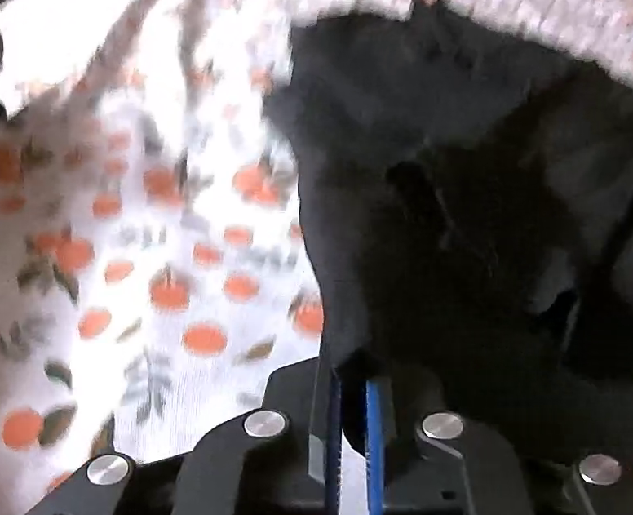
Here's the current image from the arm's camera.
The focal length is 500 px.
the point at 24,142 depth value (cm) = 35.4
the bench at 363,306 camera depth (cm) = No bench in this image
deeper of the point at 155,510 and the orange-print sheet at 129,288 = orange-print sheet at 129,288
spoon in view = NO
